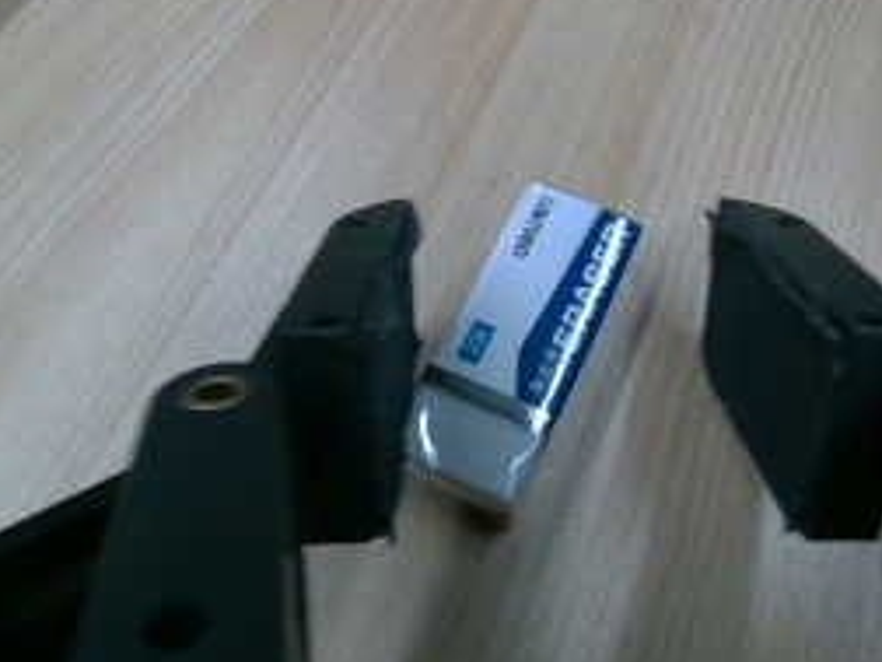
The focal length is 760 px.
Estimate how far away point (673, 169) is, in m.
0.124
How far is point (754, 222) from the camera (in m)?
0.091
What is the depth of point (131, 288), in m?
0.114
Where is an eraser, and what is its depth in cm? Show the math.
Position in the image: (498, 380)
Opposite edges: (448, 487), (582, 201)
Size in the image = √((582 - 448)² + (487 - 201)²) = 316 px
Real size ≈ 4.2 cm
Distance from the camera = focal length × real size / size in the image = 760 × 4.2 / 316 = 10.1 cm
